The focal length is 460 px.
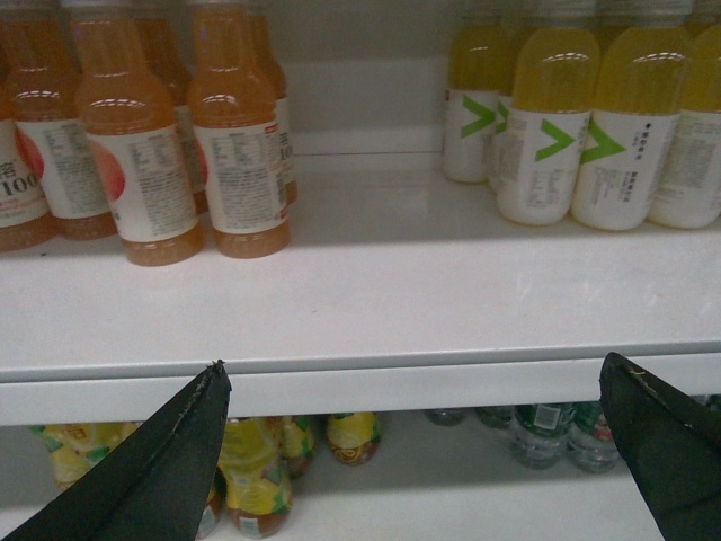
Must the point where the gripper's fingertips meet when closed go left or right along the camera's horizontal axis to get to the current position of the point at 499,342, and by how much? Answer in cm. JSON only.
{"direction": "right", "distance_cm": 6.9}

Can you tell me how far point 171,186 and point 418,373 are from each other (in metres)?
0.230

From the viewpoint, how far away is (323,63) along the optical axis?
19.11 inches

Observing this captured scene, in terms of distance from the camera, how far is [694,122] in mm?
358

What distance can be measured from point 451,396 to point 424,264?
12.0 cm

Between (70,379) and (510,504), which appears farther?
(510,504)

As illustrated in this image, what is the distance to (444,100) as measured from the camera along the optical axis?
51.2 centimetres

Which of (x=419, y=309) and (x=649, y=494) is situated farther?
(x=419, y=309)

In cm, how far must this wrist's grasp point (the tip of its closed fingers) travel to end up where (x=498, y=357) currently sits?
18.7

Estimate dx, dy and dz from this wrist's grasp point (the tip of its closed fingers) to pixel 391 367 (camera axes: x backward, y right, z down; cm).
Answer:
(-17.0, 0.3, 2.7)

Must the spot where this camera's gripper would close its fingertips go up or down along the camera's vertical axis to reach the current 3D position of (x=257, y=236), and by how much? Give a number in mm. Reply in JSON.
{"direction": "up", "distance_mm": 61}

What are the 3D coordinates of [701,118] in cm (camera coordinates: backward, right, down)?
(-35.4, 26.0, -13.1)

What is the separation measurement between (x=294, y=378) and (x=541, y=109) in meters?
0.282

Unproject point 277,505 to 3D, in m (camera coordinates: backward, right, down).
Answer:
(-0.448, -0.094, 0.220)

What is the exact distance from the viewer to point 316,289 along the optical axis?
0.332 metres

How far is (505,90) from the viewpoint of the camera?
44.7 centimetres

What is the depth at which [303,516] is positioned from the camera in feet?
1.602

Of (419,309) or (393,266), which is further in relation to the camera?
(393,266)

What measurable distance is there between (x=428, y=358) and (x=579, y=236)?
0.704 ft

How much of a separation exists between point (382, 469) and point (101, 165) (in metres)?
0.429

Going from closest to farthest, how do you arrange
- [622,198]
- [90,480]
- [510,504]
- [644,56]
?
[90,480], [644,56], [622,198], [510,504]

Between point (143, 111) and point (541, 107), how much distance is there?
29.7 cm

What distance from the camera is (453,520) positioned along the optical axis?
48.7 centimetres

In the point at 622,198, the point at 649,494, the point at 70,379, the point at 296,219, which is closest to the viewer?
the point at 649,494

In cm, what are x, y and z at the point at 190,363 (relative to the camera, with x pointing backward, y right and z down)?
(-26.6, -10.7, 4.7)

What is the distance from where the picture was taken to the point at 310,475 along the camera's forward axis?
0.532 metres

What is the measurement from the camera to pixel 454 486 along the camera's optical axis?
52.1cm
